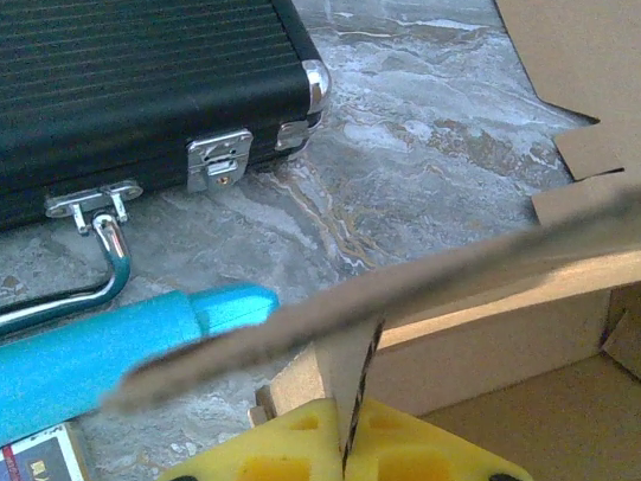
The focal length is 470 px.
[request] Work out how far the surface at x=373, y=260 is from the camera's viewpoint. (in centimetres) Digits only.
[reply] 24.1
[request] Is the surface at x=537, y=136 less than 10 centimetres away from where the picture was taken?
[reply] No
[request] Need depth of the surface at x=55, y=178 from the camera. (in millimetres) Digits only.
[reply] 165
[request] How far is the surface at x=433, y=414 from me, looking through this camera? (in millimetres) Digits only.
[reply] 204
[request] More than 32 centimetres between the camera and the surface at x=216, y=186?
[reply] No
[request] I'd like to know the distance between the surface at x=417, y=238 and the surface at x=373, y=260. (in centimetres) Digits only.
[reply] 3.0
